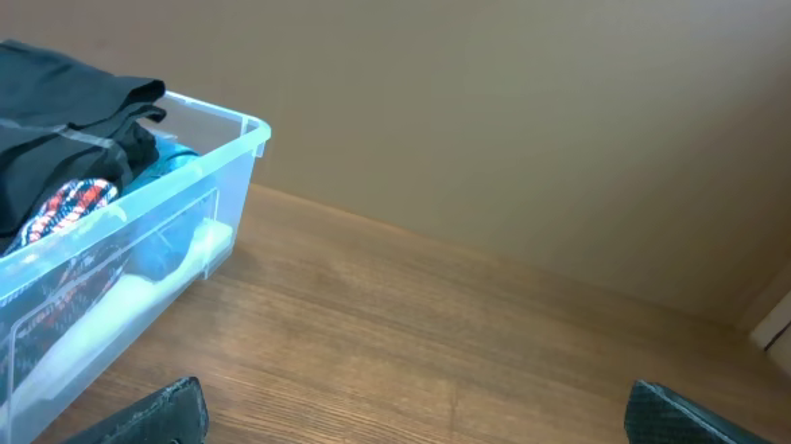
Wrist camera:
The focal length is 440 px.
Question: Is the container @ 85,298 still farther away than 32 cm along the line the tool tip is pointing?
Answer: no

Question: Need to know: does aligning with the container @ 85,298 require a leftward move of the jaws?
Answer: yes

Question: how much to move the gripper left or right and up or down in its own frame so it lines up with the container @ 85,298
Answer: left 19.3 cm / down 5.9 cm

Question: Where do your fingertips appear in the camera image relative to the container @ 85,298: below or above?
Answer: below

